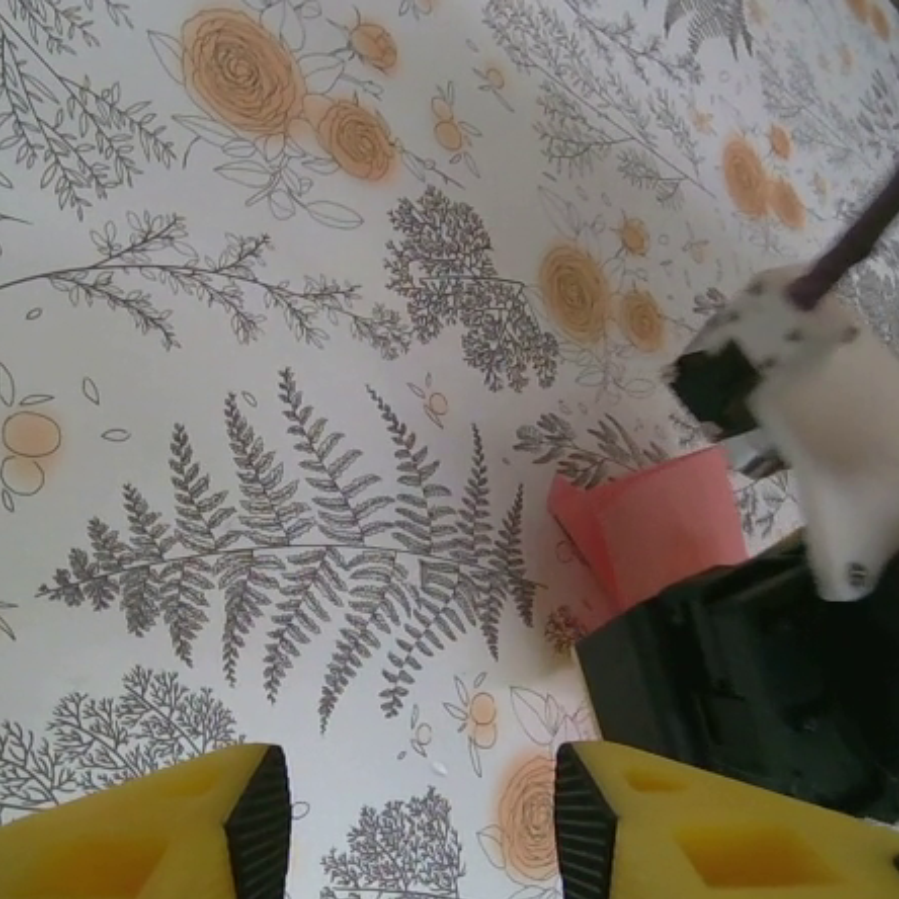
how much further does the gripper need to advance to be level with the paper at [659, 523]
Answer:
181 millimetres
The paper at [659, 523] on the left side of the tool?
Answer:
no
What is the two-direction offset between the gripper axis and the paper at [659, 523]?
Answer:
88 millimetres right / 64 millimetres down
